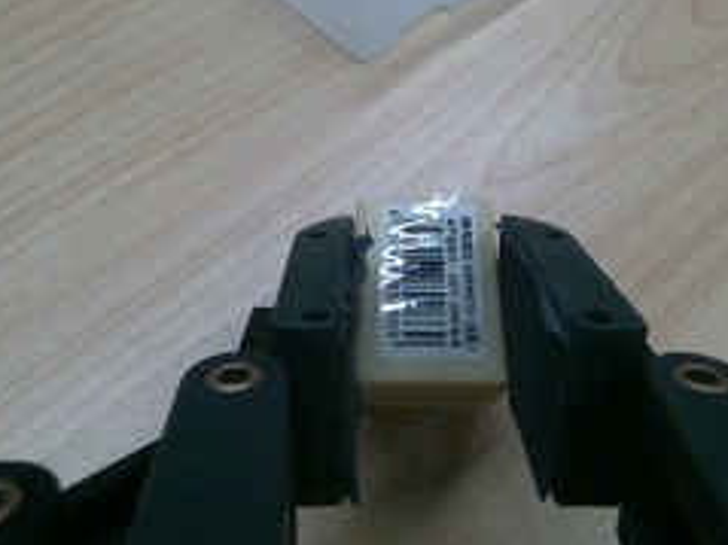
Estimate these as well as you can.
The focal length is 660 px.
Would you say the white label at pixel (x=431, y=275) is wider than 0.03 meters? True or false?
False

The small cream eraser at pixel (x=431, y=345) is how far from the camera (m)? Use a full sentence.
From the viewpoint of this photo, the small cream eraser at pixel (x=431, y=345) is 0.090 meters away.

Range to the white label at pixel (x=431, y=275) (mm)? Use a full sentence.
The white label at pixel (x=431, y=275) appears at a camera distance of 96 millimeters.

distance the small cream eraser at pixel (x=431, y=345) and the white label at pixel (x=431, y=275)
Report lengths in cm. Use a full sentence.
Between the small cream eraser at pixel (x=431, y=345) and the white label at pixel (x=431, y=275), the distance is 1.1 centimeters.

